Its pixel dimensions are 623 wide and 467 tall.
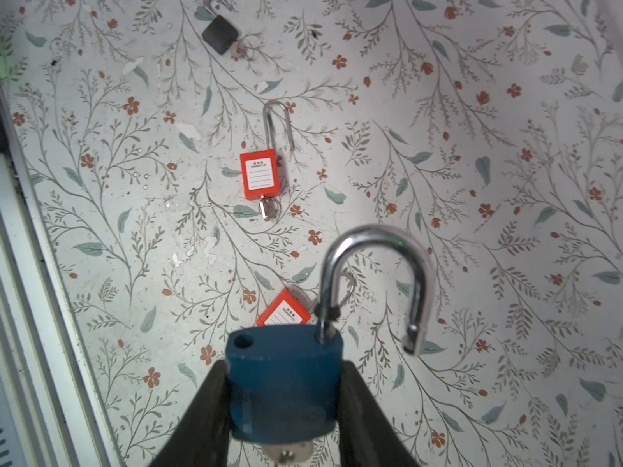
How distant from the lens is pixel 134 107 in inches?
11.04

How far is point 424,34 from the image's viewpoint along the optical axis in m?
0.327

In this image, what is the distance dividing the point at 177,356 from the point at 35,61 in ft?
1.185

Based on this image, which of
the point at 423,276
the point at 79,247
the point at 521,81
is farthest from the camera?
the point at 521,81

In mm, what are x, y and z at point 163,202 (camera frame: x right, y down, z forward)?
(-168, -33, 280)

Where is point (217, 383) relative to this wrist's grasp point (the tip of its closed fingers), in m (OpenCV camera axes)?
(-0.017, -0.006, -0.019)

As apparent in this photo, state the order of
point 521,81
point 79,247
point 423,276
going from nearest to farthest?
point 423,276, point 79,247, point 521,81

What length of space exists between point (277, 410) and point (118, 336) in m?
0.279

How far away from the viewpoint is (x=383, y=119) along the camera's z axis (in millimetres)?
316

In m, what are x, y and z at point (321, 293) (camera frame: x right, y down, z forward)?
(0.003, 0.017, 0.083)

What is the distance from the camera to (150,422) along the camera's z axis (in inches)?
10.62

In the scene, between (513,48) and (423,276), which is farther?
(513,48)

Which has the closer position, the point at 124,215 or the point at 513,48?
the point at 124,215

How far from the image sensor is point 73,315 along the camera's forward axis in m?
0.264

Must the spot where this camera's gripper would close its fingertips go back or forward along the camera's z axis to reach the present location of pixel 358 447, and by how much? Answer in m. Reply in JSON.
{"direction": "back", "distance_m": 0.032}

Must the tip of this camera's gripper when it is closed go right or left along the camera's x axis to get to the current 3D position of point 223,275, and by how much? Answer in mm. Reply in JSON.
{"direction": "left", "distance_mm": 88}

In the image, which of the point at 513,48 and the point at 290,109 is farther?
the point at 513,48

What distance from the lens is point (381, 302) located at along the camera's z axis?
12.02 inches

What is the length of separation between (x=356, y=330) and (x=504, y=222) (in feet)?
0.685

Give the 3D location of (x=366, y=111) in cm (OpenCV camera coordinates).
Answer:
(6.3, -13.6, 31.4)

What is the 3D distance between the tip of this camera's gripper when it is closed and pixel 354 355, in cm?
22.6

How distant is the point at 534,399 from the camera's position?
0.322m

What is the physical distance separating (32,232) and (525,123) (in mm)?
586

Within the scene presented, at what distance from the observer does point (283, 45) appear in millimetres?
305

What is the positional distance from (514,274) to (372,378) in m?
0.196

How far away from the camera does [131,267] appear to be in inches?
10.75

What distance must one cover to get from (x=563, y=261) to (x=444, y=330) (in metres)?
0.160
